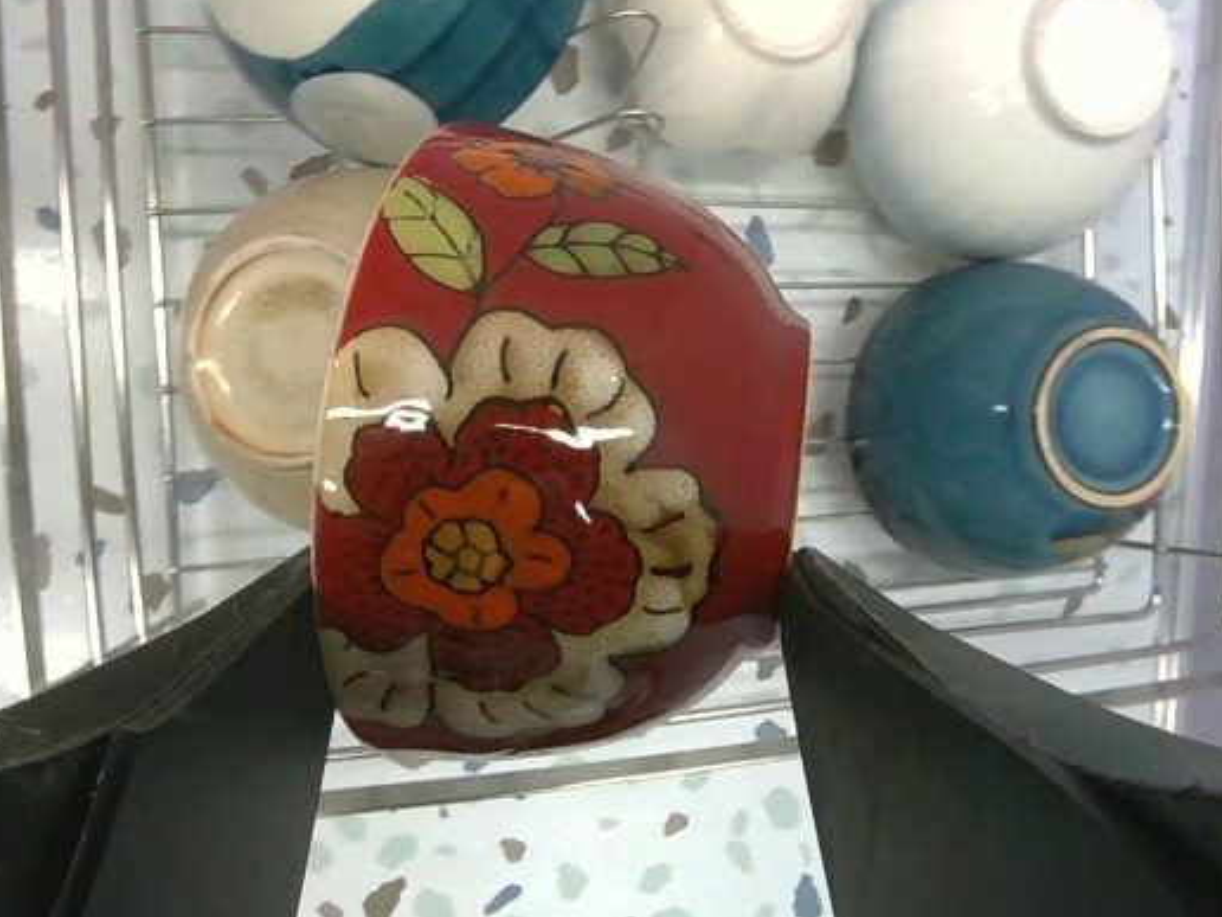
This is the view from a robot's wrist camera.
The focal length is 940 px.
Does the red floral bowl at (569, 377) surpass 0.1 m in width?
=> No
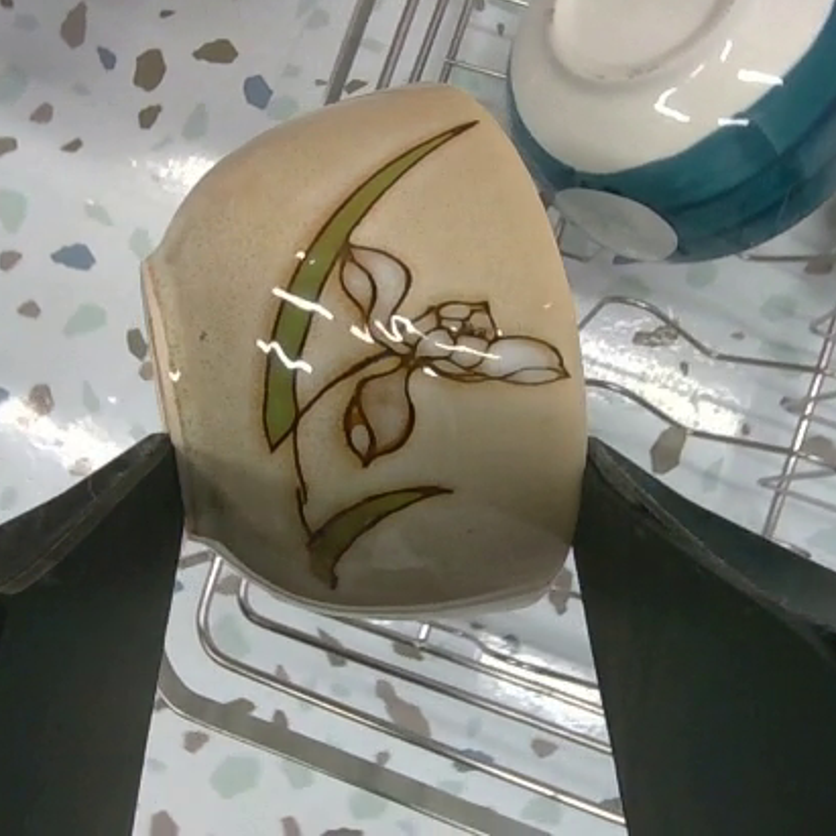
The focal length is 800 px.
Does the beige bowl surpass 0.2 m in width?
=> No
